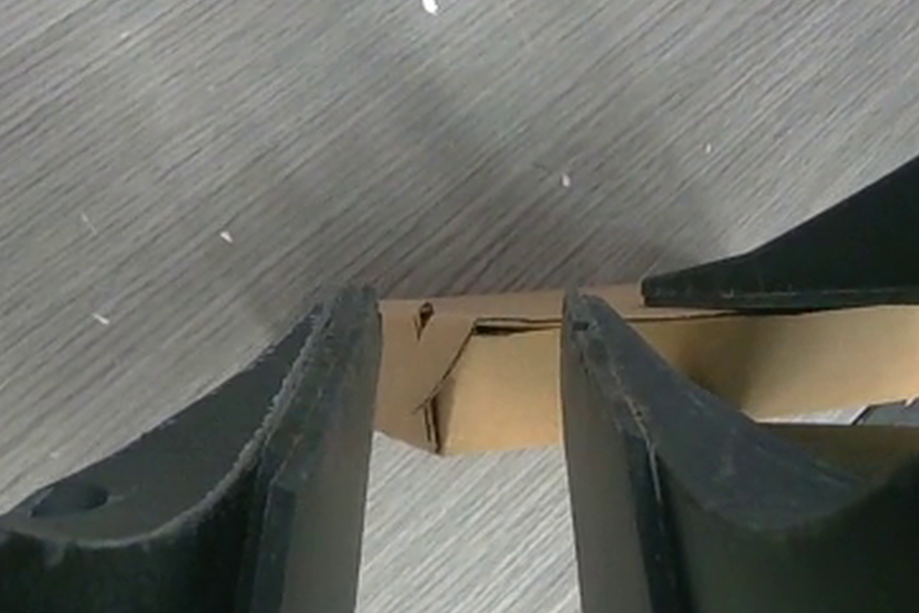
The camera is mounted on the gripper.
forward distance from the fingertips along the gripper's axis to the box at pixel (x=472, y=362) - 0.8 cm
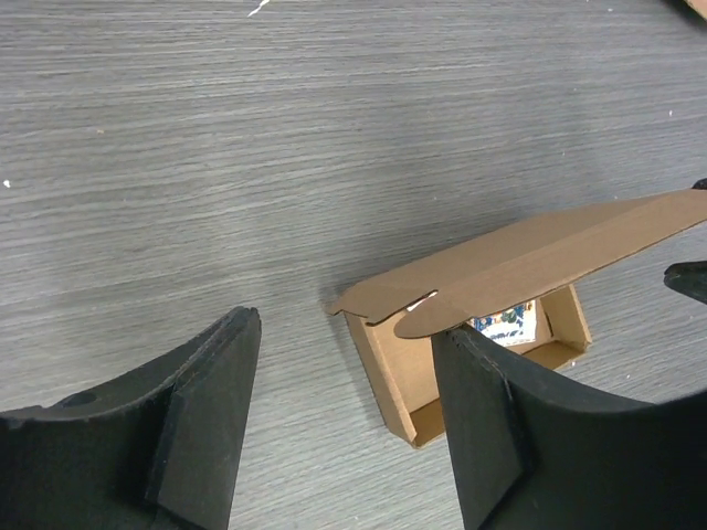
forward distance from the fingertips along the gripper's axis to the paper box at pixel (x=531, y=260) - 1.4 cm
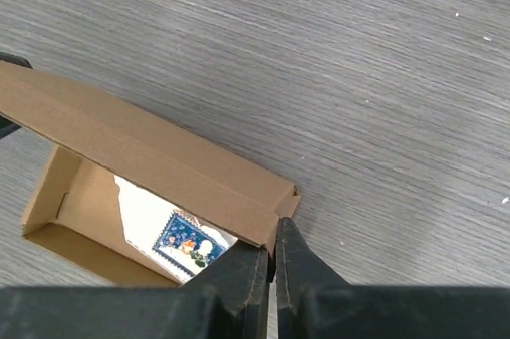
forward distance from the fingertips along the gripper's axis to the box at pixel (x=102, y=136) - 0.7 cm
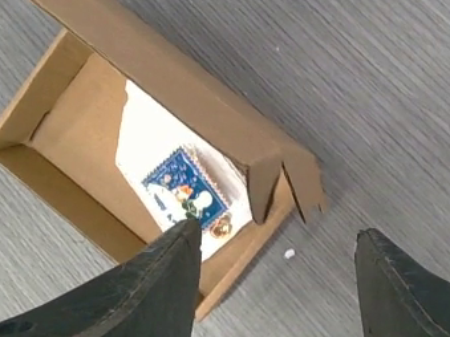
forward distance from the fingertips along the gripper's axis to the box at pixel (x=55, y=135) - 9.6 cm
